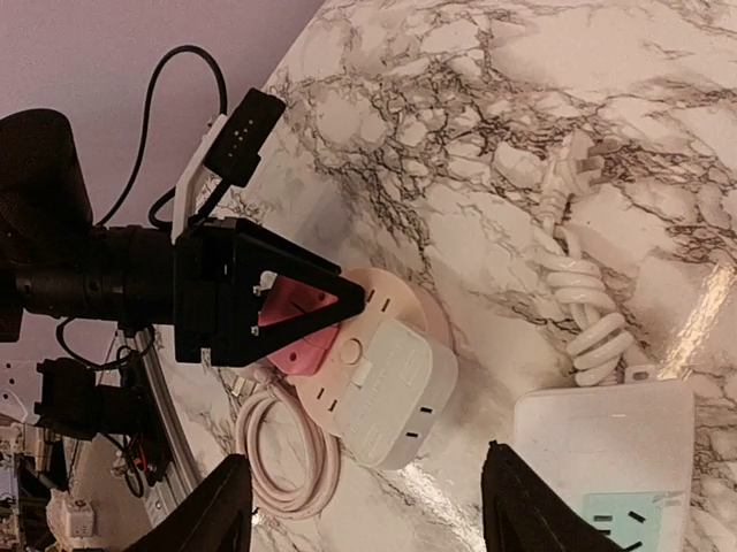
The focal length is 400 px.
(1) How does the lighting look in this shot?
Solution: The lighting is dim and warm, with a pinkish tint and some bright reflections.
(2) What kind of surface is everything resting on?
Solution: A white marble-patterned surface with dark veins
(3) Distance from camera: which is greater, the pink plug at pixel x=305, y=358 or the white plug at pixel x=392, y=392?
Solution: When the pink plug at pixel x=305, y=358 and the white plug at pixel x=392, y=392 are compared by camera distance, the farther is the pink plug.
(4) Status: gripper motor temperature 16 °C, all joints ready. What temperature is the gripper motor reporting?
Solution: 16 °C
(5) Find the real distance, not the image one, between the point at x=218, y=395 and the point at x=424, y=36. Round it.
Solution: Taking depth into account, the point at x=218, y=395 and the point at x=424, y=36 are 38 cm apart.
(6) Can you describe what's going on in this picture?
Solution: A black robot gripper is reaching in from the left towards a group of plugs and power outlets, with its jaws around a pink piece. Pale cables lie nearby, one coiled in a loop and another twisted up on itself. Two dark fingertips show along the bottom edge, and more equipment is visible at the lower left.
